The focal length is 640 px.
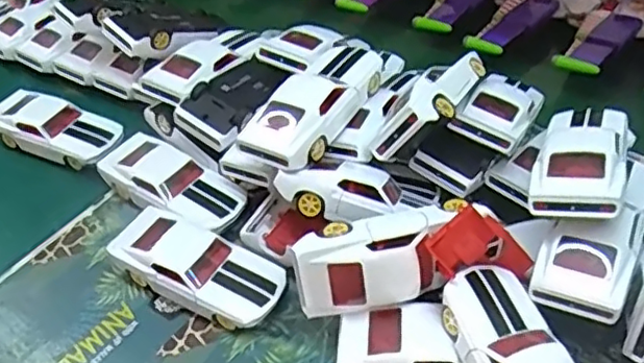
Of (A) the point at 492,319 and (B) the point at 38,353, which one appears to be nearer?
(A) the point at 492,319

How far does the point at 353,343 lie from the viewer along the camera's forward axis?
1.291 feet

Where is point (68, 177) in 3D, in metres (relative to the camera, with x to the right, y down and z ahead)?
(-0.227, -0.003, 0.573)

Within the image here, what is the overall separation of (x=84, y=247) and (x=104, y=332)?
86mm

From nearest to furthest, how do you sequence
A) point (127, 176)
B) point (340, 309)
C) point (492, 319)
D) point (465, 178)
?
1. point (492, 319)
2. point (340, 309)
3. point (465, 178)
4. point (127, 176)

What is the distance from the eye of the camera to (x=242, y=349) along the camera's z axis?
0.426 metres

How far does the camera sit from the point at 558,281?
1.262ft

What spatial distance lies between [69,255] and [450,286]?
0.979 feet

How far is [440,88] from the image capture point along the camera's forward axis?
0.447 m

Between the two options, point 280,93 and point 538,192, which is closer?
point 538,192

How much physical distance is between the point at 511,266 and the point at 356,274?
0.325 feet

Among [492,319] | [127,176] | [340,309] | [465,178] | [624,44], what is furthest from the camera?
[624,44]

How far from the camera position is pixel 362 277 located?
0.389 m

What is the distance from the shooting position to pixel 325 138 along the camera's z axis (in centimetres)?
45.2

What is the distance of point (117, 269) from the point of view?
1.576 feet

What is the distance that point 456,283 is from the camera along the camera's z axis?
377 mm

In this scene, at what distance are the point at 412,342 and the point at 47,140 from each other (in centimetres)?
36.9

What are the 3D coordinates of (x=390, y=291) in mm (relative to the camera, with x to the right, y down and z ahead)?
(42, 67, 394)

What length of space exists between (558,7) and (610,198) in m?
0.380

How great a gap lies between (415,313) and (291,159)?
129 millimetres

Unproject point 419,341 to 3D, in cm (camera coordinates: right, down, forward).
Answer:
(5.8, 9.5, 38.2)

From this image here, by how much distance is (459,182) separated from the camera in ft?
1.524

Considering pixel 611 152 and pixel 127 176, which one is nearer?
pixel 611 152
